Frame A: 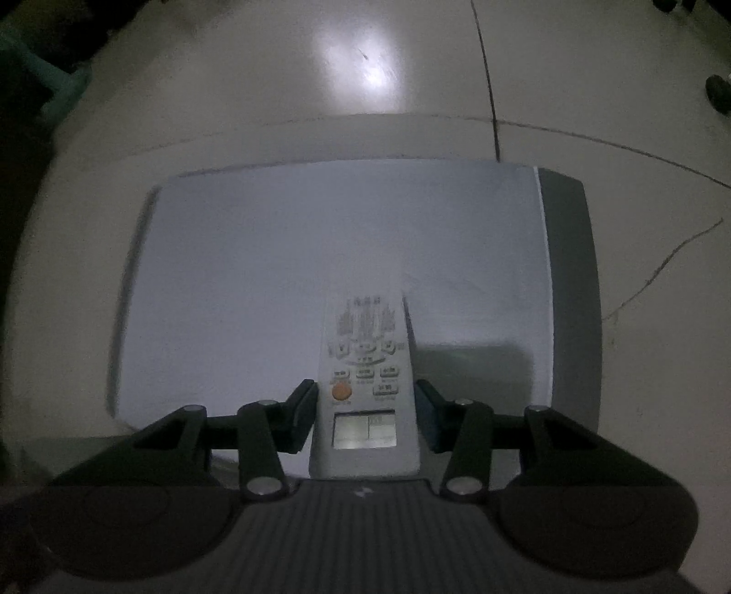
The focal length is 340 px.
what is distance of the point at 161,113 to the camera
That's 38.4 cm.
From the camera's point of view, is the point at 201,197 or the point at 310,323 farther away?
It's the point at 201,197.
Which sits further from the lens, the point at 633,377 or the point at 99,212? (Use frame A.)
It would be the point at 99,212.
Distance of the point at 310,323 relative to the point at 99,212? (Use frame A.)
Approximately 39.4 cm.
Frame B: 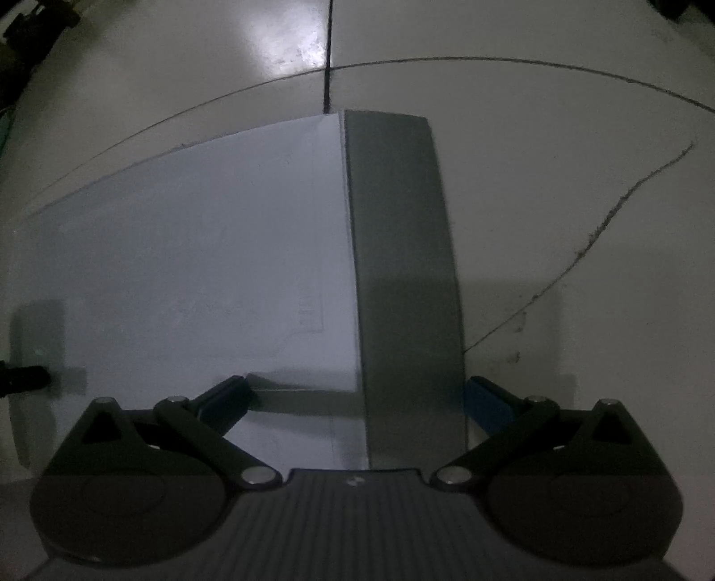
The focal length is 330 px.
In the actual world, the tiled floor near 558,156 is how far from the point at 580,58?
It's about 16.0 cm.
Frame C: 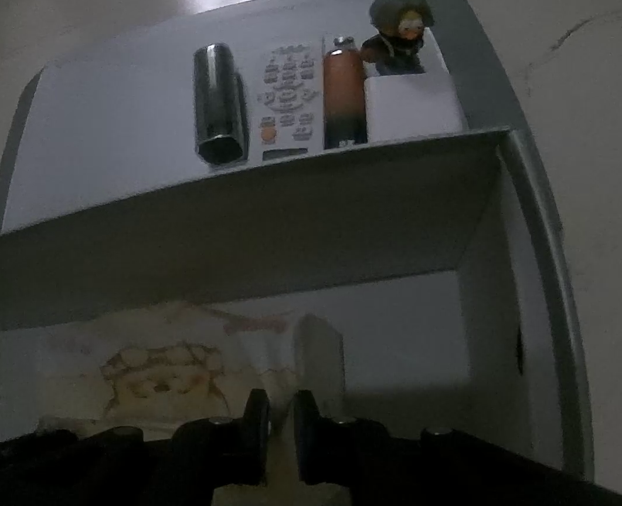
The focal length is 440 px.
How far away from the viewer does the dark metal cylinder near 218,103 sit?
It's about 26.8 cm away.
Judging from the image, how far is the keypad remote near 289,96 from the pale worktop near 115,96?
I'd say 16.2 cm.
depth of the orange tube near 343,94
Depth: 25.0 cm.
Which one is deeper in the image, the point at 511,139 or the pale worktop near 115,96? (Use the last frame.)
I'd go with the pale worktop near 115,96.
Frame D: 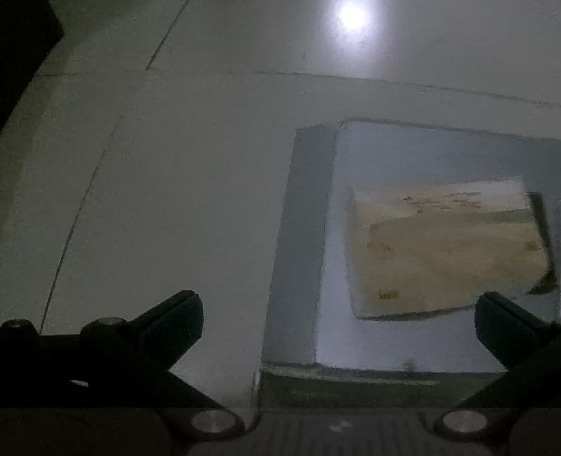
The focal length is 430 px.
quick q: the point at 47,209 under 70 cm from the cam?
Yes.
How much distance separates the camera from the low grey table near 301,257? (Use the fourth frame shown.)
It's about 34.2 cm away.
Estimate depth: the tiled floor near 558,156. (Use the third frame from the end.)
About 20.7 cm.
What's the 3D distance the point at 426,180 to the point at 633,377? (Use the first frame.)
Looks like 24.4 cm.
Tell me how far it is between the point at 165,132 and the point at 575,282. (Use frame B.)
It comes to 42.6 cm.
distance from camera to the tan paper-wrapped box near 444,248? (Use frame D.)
25.0 cm.
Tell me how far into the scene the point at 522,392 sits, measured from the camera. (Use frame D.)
I'd estimate 6.6 cm.
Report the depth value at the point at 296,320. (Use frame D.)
I'd estimate 31.9 cm.
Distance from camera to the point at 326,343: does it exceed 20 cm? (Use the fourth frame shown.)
Yes.
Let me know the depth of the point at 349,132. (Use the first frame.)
Roughly 30.6 cm.
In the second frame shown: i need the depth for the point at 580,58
Looks like 21.7 cm.
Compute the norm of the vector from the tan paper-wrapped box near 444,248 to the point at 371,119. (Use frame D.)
That's roughly 18.9 cm.
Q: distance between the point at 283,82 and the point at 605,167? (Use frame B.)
Close to 30.1 cm.
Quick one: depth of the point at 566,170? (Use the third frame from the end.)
Estimated at 20.4 cm.
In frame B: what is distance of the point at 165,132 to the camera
About 29.9 cm from the camera.
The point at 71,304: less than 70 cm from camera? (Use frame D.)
Yes.
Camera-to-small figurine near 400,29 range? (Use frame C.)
23.4 cm, roughly.
